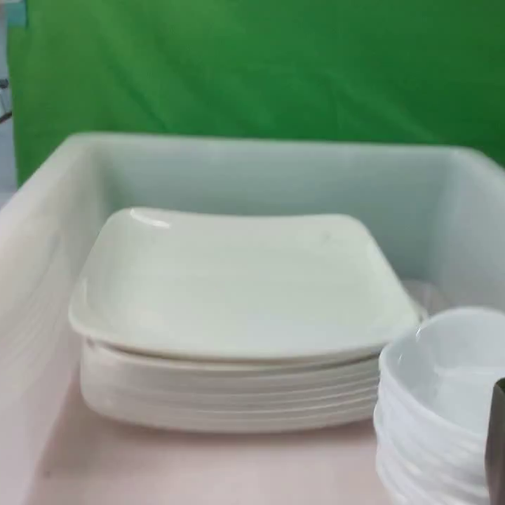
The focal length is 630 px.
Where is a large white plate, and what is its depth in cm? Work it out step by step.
Position in the image: (205, 286)
Edges: (79, 280), (405, 292)
Size in the image = √((405 − 79)² + (292 − 280)²) = 326 px
True size ≈ 24.5 cm
Depth = focal length × true size / size in the image = 630 × 24.5 / 326 = 47.3 cm
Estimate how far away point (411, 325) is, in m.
0.43
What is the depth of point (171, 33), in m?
0.61
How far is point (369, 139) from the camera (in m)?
0.65
